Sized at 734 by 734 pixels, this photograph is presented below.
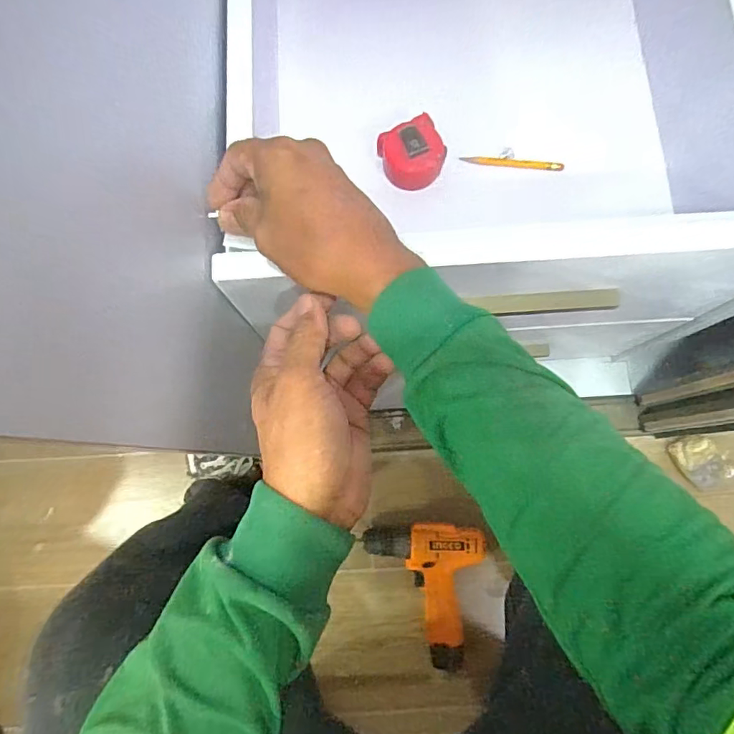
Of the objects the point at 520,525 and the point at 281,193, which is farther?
the point at 281,193

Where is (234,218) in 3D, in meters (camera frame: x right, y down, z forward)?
(-0.096, -0.107, 0.360)

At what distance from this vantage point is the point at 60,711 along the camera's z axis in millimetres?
279

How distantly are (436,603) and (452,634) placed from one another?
47mm

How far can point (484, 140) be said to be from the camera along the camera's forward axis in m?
0.557

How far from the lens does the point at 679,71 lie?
1.640 feet

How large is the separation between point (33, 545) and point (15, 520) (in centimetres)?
4.9

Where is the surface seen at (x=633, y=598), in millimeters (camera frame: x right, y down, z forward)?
(127, 110, 238)

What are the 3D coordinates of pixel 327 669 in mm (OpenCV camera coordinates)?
(-56, 437, 719)

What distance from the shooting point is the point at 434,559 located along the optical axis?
741 millimetres

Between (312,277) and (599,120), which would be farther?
(599,120)

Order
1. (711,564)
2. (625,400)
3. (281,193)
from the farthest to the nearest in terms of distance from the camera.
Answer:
(625,400)
(281,193)
(711,564)

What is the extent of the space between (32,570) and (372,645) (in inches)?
21.80

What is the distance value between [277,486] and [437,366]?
111mm

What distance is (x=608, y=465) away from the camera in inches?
9.78

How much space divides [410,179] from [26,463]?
0.736 metres

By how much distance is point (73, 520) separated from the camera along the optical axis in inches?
32.77

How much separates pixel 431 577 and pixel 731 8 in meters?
0.728

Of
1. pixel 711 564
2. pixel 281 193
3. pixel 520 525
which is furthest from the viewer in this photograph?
pixel 281 193

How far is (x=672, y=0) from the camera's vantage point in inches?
19.61

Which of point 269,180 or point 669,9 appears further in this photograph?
point 669,9

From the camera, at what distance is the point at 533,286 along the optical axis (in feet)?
1.402

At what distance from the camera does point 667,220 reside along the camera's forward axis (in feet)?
1.405
